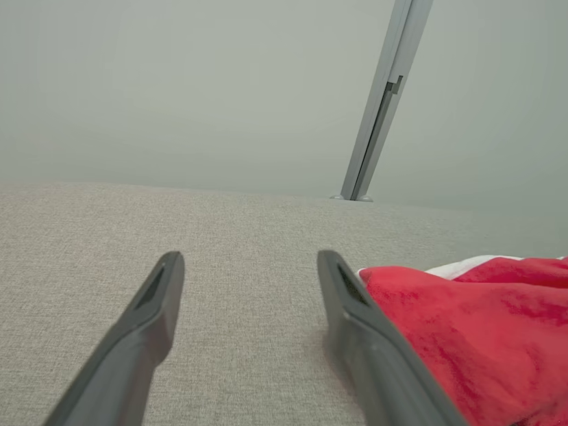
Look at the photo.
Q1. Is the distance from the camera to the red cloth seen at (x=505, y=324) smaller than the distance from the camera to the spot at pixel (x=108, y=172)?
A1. yes

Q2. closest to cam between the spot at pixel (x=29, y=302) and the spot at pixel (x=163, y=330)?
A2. the spot at pixel (x=163, y=330)

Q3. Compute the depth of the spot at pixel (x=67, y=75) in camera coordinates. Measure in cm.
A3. 57.7 centimetres

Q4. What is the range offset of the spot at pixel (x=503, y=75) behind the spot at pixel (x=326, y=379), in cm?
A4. 48.6 centimetres

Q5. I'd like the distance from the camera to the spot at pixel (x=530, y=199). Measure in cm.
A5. 86.0 centimetres

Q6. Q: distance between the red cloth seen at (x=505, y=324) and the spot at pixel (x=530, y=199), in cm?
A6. 78.9 centimetres

